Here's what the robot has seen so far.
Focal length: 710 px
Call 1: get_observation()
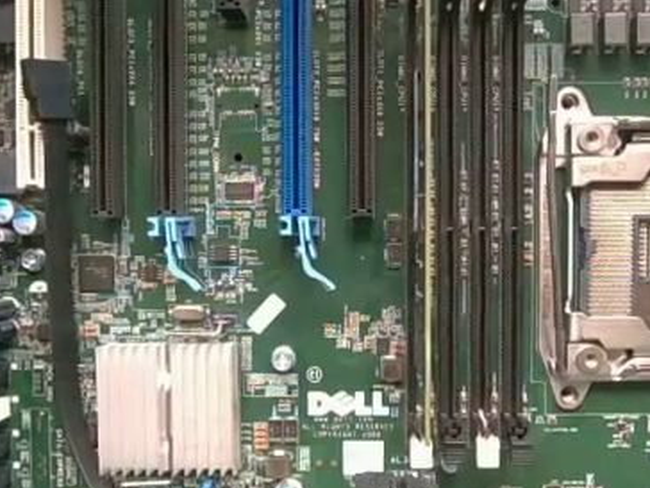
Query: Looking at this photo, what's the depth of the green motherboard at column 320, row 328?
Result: approximately 229 mm
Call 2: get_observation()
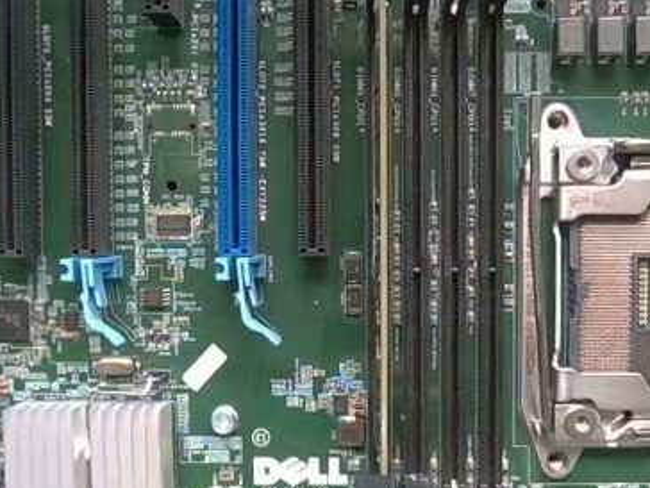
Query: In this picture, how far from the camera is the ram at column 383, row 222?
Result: approximately 189 mm
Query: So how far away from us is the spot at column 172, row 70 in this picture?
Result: approximately 199 mm
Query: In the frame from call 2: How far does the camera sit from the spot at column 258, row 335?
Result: approximately 197 mm
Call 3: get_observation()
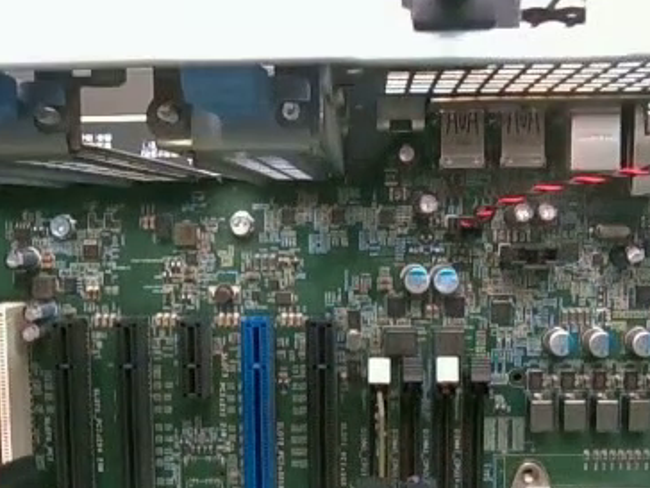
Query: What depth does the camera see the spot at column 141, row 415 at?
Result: approximately 227 mm
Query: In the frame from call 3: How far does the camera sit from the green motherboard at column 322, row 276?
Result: approximately 227 mm
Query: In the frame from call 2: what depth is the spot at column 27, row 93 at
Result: approximately 198 mm
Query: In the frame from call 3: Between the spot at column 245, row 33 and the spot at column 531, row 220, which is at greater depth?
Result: the spot at column 531, row 220
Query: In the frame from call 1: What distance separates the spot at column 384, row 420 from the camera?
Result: approximately 228 mm
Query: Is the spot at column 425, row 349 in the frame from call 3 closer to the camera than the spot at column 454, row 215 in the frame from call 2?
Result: no
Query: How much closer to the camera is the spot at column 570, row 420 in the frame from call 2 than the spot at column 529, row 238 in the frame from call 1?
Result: 38 mm
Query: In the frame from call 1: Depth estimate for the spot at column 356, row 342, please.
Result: approximately 229 mm
